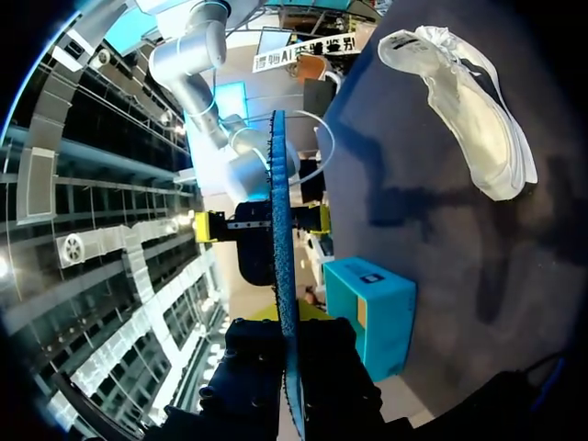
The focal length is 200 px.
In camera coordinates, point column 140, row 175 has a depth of 389 cm.
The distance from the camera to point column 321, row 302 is 223 cm.
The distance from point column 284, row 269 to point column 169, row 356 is 552 cm.
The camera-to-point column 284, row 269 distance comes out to 8 cm.
